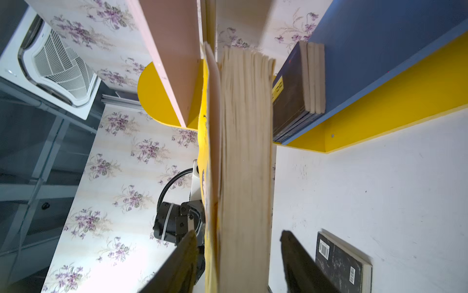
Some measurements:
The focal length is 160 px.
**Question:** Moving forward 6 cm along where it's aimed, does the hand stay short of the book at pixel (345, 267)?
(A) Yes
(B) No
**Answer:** A

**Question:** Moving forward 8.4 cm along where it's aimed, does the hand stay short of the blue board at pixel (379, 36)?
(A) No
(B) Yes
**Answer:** B

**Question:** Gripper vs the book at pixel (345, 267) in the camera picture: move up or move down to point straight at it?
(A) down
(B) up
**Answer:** A

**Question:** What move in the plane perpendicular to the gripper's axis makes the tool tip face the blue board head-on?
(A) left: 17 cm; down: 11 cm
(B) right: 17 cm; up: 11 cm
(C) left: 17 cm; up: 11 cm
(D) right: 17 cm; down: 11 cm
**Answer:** B

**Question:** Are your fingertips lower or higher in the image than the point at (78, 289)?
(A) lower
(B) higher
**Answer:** B

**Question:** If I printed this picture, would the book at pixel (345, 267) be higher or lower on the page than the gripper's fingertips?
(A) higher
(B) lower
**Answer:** B

